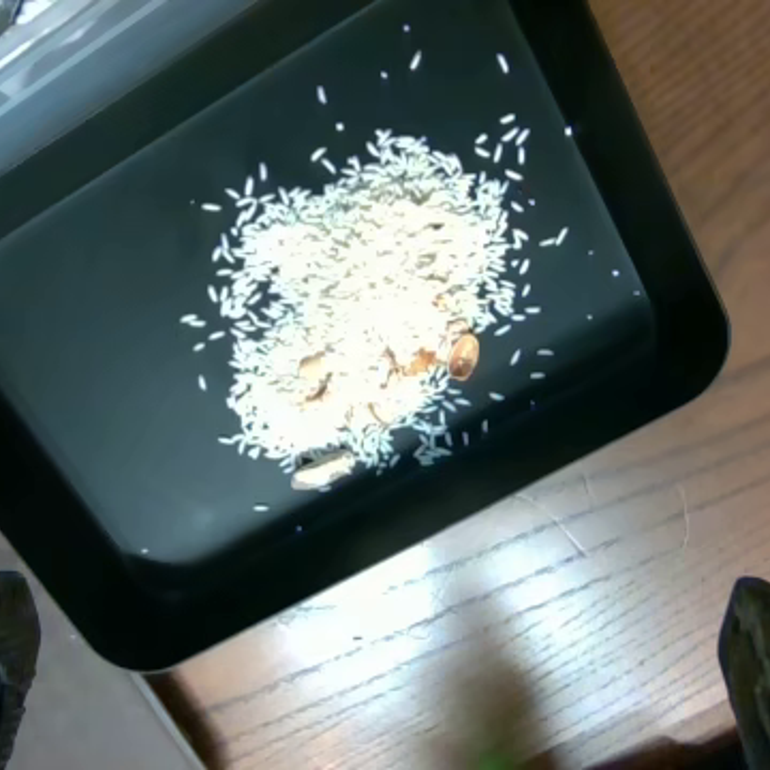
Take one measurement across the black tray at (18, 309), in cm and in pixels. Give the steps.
Physical size ≈ 19.9 cm
Edges: (167, 69), (413, 541)
Size in the image = √((413 - 167)² + (541 - 69)²) = 532 px
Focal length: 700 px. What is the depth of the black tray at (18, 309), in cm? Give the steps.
Depth = focal length × physical size / size in the image = 700 × 19.9 / 532 = 26.2 cm
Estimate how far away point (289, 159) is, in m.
0.261
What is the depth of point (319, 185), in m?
0.263
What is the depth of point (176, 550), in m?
0.306
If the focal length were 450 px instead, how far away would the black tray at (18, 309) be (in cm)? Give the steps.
Depth = focal length × physical size / size in the image = 450 × 19.9 / 532 = 16.8 cm
